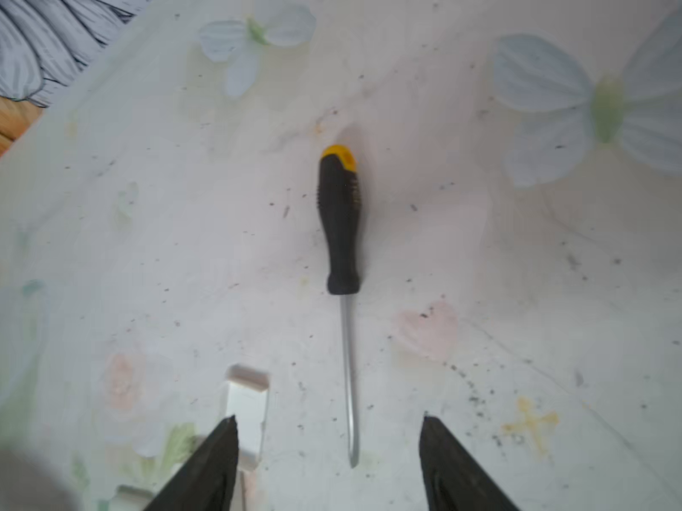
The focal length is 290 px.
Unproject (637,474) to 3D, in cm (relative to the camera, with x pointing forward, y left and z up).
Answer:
(13.4, -13.8, -9.5)

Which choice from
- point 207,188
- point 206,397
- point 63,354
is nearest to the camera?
point 206,397

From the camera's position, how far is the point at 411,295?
0.176 m

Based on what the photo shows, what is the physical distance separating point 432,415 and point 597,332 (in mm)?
92

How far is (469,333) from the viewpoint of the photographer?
163 millimetres

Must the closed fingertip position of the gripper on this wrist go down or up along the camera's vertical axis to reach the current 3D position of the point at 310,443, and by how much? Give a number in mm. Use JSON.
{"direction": "down", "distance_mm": 65}

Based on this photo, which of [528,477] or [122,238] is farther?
[122,238]

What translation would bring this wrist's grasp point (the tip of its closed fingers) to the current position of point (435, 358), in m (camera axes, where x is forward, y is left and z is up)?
(0.077, -0.060, -0.002)

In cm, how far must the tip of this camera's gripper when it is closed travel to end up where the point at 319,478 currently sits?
12.6

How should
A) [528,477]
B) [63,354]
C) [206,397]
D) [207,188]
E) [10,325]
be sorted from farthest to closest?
[10,325] → [63,354] → [207,188] → [206,397] → [528,477]

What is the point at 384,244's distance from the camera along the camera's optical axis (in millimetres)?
185

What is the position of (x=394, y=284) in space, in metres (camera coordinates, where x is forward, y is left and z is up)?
(0.181, -0.033, -0.018)

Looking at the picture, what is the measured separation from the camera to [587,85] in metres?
0.158

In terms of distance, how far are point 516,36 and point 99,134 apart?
37.9cm

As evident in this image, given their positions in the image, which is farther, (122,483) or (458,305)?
(122,483)

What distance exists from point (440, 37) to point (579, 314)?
0.554ft

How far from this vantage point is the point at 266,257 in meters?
0.215

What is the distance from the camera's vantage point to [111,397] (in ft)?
0.855

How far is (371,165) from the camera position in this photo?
0.193 meters

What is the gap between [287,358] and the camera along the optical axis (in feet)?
0.658

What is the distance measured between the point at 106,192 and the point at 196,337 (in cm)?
18.5

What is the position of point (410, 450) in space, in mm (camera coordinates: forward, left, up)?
(167, -41, -109)

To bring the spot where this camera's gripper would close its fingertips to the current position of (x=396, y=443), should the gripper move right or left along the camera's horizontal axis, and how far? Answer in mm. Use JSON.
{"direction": "right", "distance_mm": 38}

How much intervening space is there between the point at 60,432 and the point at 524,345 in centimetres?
43.7

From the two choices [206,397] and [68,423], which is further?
[68,423]

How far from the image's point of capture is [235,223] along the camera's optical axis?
22.8cm

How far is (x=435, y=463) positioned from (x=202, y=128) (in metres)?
0.276
